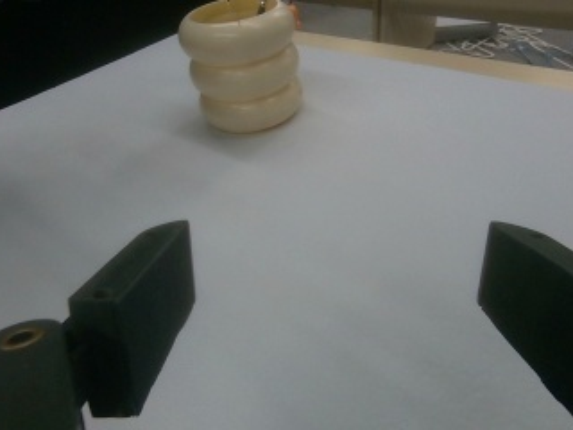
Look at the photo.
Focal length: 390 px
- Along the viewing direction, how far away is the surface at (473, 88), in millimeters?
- About 388 millimeters from the camera.
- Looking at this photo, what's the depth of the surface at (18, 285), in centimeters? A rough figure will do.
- It's about 26 centimeters away.
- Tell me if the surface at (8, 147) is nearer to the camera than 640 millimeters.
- yes
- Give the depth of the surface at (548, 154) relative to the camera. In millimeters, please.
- Its depth is about 296 millimeters.
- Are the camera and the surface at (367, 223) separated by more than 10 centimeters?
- yes
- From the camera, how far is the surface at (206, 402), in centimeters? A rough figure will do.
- The surface at (206, 402) sits about 19 centimeters away.
